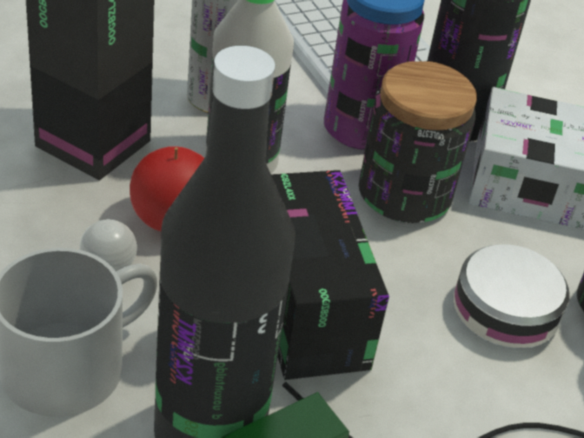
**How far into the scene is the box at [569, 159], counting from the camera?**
Depth: 91.3 cm.

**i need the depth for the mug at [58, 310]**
Approximately 79.2 cm.

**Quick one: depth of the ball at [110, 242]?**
81.7 cm from the camera.

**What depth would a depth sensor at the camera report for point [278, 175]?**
Point [278, 175] sits about 83.0 cm away.

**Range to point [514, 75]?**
Maybe 110.9 cm.

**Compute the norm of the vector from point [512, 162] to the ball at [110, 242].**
It comes to 33.8 cm.

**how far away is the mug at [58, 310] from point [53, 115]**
I'd say 19.3 cm.

